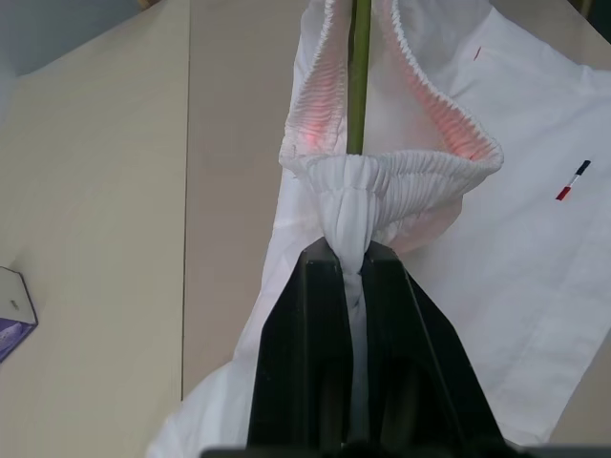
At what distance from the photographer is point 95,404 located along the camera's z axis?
300 mm

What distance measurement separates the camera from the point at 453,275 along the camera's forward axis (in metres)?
0.234

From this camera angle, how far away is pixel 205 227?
1.108 ft

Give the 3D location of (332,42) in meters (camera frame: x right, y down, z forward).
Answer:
(0.009, -0.061, 0.118)

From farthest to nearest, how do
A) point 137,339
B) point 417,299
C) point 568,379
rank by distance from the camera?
point 137,339 → point 568,379 → point 417,299

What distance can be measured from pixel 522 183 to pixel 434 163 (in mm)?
177

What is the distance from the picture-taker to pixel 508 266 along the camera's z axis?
22.4 centimetres

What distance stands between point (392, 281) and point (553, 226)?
0.205m

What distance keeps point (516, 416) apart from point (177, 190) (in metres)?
0.331

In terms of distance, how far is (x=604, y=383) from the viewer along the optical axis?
0.183 metres

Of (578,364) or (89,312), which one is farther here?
(89,312)

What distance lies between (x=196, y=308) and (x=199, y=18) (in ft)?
1.445

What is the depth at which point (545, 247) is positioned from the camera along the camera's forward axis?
0.221 m

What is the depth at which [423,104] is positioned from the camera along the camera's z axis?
121 mm

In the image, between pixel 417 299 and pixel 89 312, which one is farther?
pixel 89 312

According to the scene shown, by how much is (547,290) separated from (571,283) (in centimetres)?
1.3

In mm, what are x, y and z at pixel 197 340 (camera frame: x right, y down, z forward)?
(-82, 82, 286)

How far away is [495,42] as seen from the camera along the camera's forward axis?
302mm

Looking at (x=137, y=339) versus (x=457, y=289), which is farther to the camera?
(x=137, y=339)

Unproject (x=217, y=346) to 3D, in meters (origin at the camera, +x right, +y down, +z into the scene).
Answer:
(-0.064, 0.084, 0.277)

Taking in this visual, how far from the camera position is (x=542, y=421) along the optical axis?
0.181 m

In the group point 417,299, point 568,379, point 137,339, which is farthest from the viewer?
point 137,339

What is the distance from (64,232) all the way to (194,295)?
223mm
